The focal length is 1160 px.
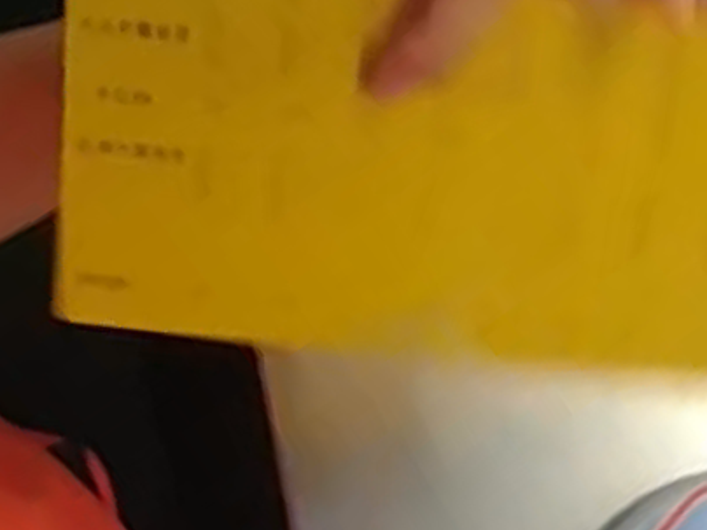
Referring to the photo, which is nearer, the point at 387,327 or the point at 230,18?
the point at 230,18

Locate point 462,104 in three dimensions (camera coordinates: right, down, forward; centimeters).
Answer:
(2.6, -3.8, 27.2)

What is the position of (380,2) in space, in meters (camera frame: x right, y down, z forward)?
(0.006, -0.061, 0.264)

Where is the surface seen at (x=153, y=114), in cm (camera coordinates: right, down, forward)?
(-4.7, -3.6, 27.8)

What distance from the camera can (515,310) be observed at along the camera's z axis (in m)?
0.293

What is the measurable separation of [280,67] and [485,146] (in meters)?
0.052

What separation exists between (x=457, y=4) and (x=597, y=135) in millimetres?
48

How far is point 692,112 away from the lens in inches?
10.49

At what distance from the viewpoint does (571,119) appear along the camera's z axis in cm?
27.0

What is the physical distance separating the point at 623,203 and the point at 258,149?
0.090m

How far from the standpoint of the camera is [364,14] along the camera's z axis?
10.48 inches

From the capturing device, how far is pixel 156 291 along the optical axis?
0.298 meters

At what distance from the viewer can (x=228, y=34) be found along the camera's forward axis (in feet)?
0.887

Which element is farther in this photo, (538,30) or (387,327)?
(387,327)

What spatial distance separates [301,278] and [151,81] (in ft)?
0.201

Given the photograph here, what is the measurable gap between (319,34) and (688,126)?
0.090 m

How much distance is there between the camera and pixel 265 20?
26.9 cm

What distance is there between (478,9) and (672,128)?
0.056m

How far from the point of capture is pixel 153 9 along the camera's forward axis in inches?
10.53

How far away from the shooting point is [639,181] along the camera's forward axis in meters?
0.275
